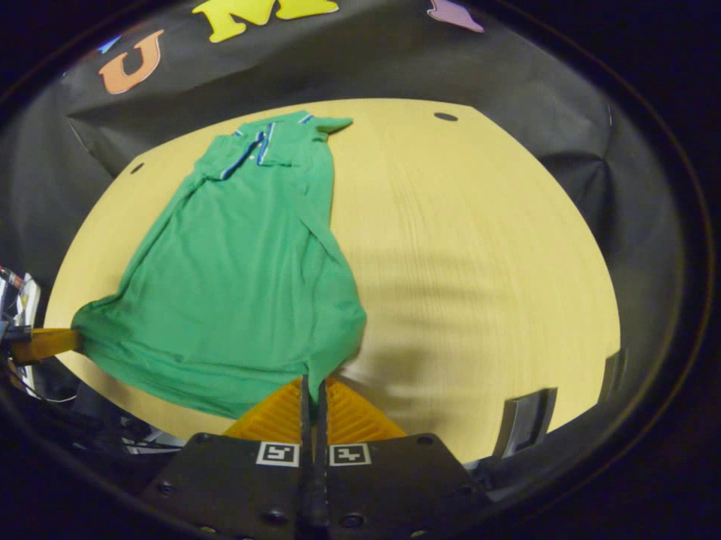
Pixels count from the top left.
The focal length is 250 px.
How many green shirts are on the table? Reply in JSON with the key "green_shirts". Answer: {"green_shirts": 1}
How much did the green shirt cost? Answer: The photo doesn't show what the shirt cost, so I can't tell.
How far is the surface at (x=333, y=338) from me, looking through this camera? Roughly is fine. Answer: 175 mm
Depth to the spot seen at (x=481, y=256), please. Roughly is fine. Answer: 223 mm
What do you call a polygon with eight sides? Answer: An octagon
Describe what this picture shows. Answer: A gripper with orange fingers holds the edge of a green collared shirt spread on a light wooden table, while another orange gripper tip touches the shirt at the left and colourful letters hang on a dark backdrop behind.
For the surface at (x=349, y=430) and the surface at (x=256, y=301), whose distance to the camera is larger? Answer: the surface at (x=256, y=301)
